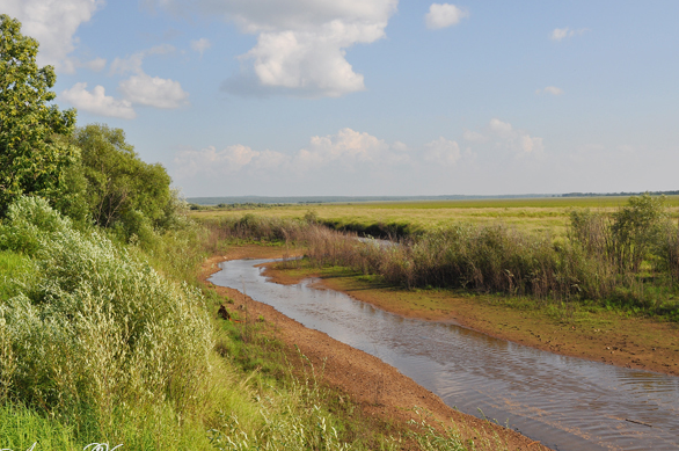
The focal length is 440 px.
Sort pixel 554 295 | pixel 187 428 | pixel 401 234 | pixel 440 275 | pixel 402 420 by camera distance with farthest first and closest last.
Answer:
pixel 401 234, pixel 440 275, pixel 554 295, pixel 402 420, pixel 187 428

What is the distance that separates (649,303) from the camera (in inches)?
640

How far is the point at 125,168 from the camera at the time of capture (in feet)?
81.5

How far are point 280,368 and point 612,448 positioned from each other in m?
6.95

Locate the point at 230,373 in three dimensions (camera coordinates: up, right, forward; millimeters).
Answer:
(-2904, -2141, 8537)

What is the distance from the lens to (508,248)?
2157cm

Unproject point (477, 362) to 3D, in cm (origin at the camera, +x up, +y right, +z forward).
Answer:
(-398, 403, 1269)

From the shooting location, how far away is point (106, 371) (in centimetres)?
449

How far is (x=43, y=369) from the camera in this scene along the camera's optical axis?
510cm

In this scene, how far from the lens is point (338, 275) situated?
2967 centimetres

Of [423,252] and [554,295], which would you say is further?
[423,252]

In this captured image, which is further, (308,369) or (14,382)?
(308,369)

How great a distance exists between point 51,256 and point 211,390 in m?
4.53

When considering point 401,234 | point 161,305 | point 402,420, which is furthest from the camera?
point 401,234

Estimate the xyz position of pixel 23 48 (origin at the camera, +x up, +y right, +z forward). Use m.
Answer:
(6.03, -10.76, 15.07)

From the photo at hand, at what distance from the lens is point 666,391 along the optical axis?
1014 centimetres

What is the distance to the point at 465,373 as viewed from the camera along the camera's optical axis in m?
11.8

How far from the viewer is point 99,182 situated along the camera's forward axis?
2215 cm

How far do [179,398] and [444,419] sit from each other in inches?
211

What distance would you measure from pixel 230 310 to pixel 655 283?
1741 cm

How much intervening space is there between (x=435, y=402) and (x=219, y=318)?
8.33 meters

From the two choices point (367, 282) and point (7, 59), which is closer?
point (7, 59)

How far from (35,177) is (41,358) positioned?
12.9 meters
